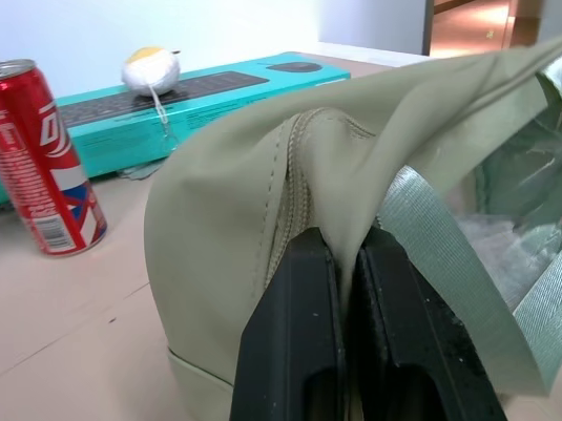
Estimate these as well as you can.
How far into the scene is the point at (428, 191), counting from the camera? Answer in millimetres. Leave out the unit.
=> 102
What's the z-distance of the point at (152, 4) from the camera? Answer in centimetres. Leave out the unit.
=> 62.2
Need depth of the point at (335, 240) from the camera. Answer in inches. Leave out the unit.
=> 3.3
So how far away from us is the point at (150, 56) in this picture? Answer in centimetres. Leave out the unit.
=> 47.2
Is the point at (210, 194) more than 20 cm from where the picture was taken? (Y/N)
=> N
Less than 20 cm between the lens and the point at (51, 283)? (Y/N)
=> N
